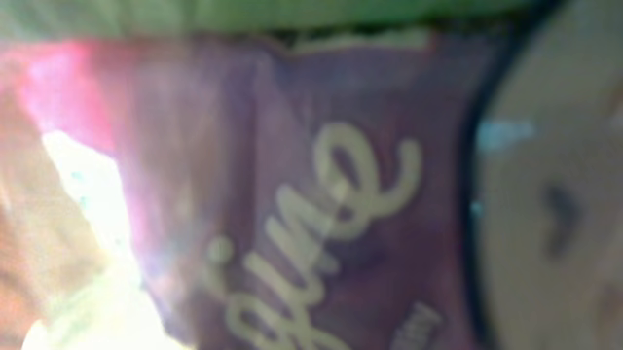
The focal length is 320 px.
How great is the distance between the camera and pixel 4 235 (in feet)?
1.071
